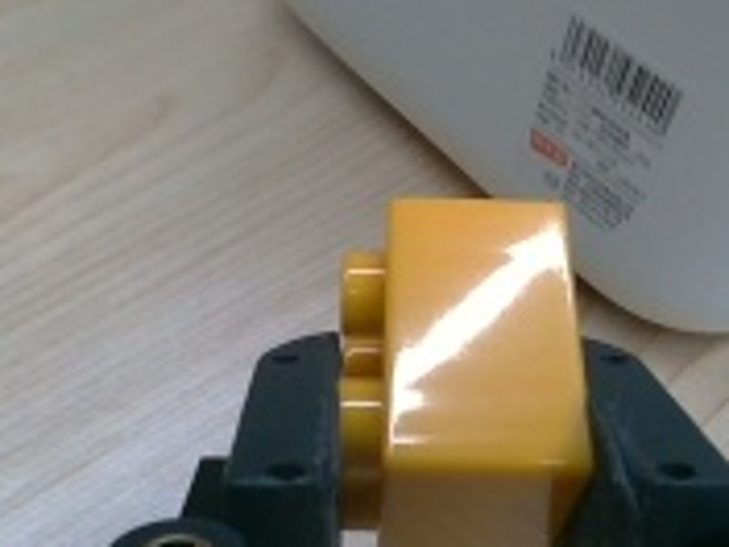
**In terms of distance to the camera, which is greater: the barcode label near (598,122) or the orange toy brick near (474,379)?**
the barcode label

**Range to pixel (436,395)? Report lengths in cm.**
7.8 centimetres

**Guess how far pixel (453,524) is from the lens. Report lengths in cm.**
8.2 centimetres

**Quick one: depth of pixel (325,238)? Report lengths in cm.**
20.5 centimetres

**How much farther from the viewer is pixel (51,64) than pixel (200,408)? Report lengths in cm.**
5.7 centimetres

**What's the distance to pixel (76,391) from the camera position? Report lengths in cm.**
17.4 centimetres

